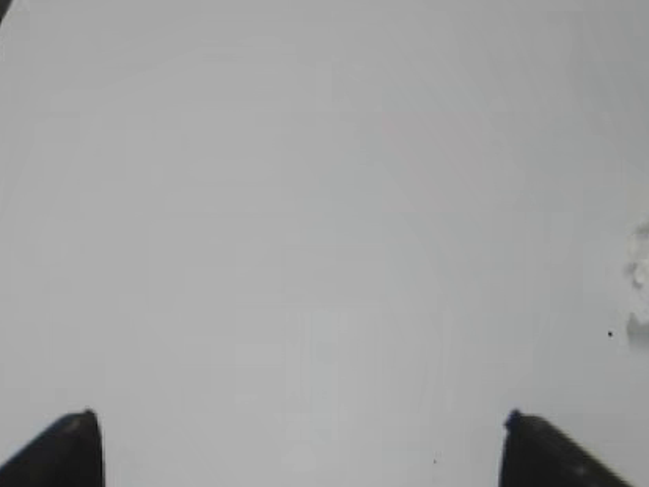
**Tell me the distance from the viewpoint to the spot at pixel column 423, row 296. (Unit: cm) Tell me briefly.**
It's about 39.5 cm away.

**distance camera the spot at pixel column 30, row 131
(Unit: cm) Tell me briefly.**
45.1 cm from the camera.

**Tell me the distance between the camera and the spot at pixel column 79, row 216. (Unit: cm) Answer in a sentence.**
The spot at pixel column 79, row 216 sits about 42.1 cm away.

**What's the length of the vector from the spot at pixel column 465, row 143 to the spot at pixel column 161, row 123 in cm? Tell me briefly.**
About 17.7 cm, straight-line.

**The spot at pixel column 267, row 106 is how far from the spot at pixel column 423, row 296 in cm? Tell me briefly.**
The distance is about 15.1 cm.

